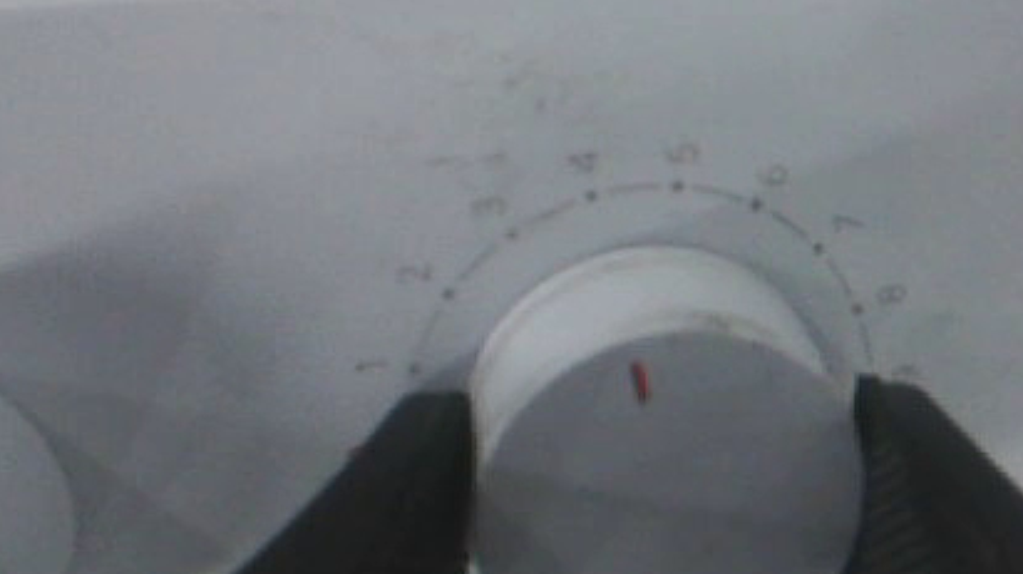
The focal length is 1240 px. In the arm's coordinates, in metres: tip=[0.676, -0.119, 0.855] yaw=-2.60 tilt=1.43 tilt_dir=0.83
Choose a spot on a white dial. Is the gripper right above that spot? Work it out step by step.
White dial: at (659, 475)
Spot straight below the gripper: (654, 488)
Offset right in the picture: about 0.006 m
Offset up in the picture: about 0.009 m
Picture right, in the arm's axes = (cos(yaw), sin(yaw)) = (cos(-2.60), sin(-2.60)) = (-0.857, -0.516)
Picture up, in the arm's axes = (-sin(yaw), cos(yaw)) = (0.516, -0.857)
Move = offset right * picture right + offset up * picture up = 0.006 * (-0.857, -0.516) + 0.009 * (0.516, -0.857) = (0.000, -0.011) m
Target = tip + move = (0.676, -0.119) + (0.000, -0.011) = (0.676, -0.130) m
Distance to move = sqrt(0.000^2 + (-0.011)^2) = 0.011 m
Lined up (within 0.02 m)? 0.011 < 0.02, so yes
